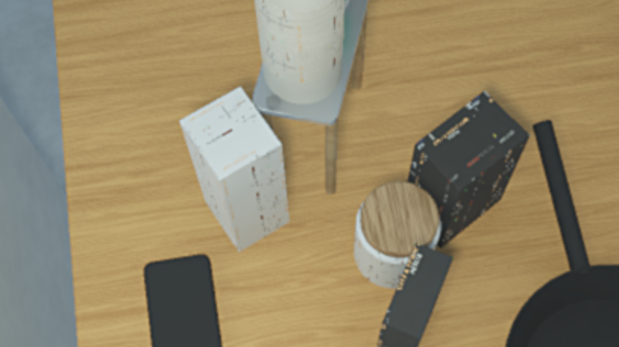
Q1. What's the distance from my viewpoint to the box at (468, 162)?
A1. Roughly 0.885 m from the viewpoint.

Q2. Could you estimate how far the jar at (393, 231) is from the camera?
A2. 0.914 m or so.

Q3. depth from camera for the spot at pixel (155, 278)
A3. About 1.005 m.

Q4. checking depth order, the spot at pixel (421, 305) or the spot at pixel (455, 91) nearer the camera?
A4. That's the spot at pixel (421, 305).

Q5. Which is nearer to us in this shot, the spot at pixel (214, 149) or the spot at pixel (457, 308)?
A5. The spot at pixel (214, 149) is in front.

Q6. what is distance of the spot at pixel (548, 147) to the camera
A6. Somewhere near 0.995 m.

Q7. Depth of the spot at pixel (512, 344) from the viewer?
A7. Roughly 0.937 m from the viewpoint.

